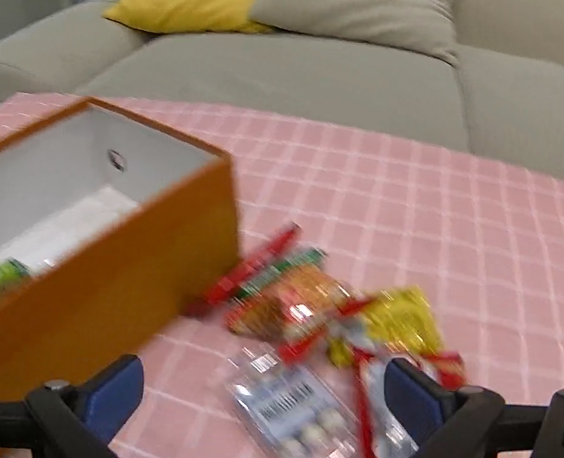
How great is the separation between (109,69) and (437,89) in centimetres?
63.5

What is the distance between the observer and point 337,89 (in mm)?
692

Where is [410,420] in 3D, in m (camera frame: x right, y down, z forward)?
(0.034, 0.049, 0.107)

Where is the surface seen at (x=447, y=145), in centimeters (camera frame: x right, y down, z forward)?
(23.1, -11.9, 59.8)

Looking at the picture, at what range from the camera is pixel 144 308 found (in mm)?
308

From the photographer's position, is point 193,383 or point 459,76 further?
point 459,76

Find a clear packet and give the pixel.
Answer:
(297, 411)

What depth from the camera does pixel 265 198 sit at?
47.1cm

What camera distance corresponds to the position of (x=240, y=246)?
14.70 inches

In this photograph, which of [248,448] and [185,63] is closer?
[248,448]

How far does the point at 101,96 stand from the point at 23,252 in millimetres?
419

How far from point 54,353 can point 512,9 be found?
3.938 feet

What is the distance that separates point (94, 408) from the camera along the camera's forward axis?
9.4cm

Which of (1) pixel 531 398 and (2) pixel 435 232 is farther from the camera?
(2) pixel 435 232

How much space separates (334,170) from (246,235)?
145mm

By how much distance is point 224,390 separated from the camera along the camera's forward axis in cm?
29.9

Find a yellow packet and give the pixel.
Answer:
(405, 320)

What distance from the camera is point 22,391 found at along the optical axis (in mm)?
240

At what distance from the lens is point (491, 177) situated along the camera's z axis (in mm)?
509
